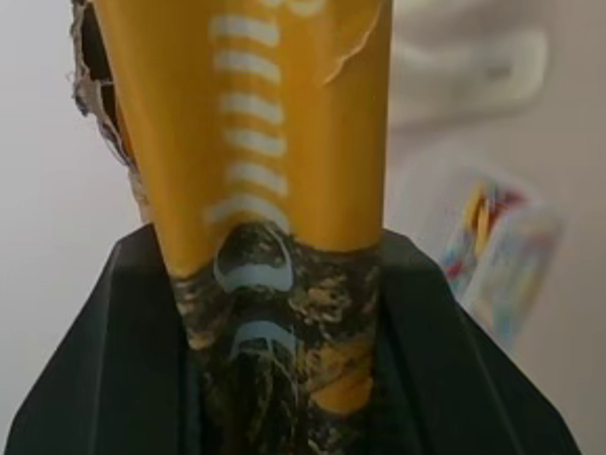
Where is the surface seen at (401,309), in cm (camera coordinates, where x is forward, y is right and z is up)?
(7.1, 0.8, -0.7)

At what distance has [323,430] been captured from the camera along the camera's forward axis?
0.226 feet

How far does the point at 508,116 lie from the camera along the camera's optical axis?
495mm

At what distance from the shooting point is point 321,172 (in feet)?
0.20

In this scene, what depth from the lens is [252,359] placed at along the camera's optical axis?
6.8 centimetres

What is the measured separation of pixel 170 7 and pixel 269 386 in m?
0.03

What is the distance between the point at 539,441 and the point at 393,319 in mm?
14

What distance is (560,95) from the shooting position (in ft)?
1.52

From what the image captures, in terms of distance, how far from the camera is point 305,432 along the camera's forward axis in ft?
0.23

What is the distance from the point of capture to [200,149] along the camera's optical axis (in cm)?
6.0

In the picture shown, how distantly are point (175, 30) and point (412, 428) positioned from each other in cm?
3.4

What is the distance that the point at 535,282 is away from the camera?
457 millimetres

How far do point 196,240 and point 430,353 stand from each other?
2.1 cm

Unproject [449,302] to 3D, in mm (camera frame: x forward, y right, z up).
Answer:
(73, 12, -6)

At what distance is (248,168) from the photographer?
0.06 m

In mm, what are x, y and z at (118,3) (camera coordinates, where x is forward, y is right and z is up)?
(56, -13, 16)

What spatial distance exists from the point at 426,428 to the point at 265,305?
0.01m
